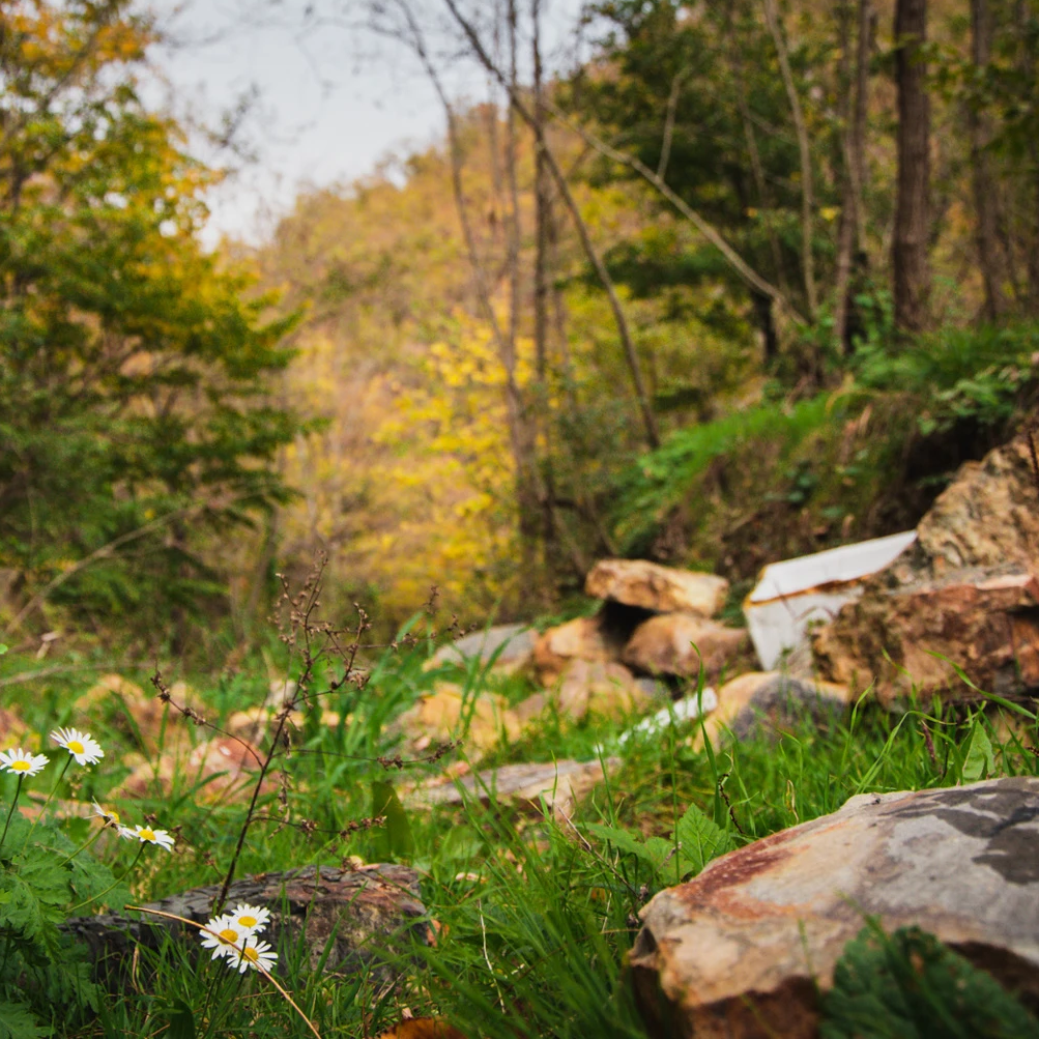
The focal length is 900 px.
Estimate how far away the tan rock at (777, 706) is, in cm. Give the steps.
Opposite edges: (703, 724), (850, 696)
Real span ~ 38.3 cm
Span in pixels = sqrt((850 - 703)**2 + (724 - 696)**2) = 150 px
Distance = focal length * real span / span in pixels = 900 * 38.3 / 150 = 229.8 cm
